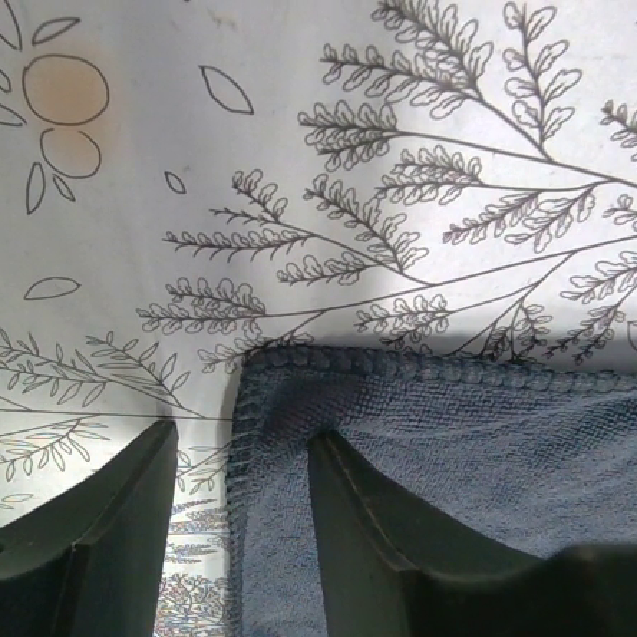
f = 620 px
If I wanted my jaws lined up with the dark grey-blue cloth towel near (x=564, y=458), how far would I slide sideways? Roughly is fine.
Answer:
right by 8 centimetres
